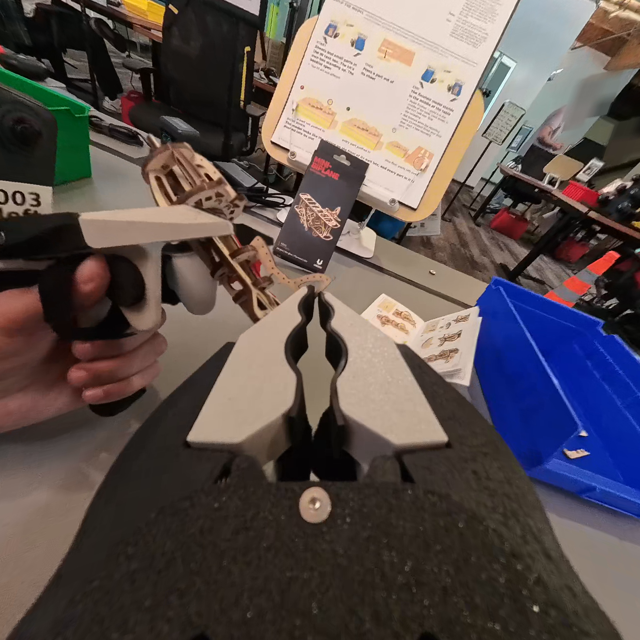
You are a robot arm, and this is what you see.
Work out how far the point at (310, 439) is from the camera's viewpoint. No need to be exact. Spell it out. twenty-six centimetres
Is it the point at (576, 218) or the point at (403, 446) that's farther from the camera? the point at (576, 218)
Tell me: the point at (343, 67) or the point at (506, 358), which is nearer the camera? the point at (506, 358)
How much distance separates the camera from the point at (170, 359)? No need to be exact. Spell it out. twenty-seven centimetres
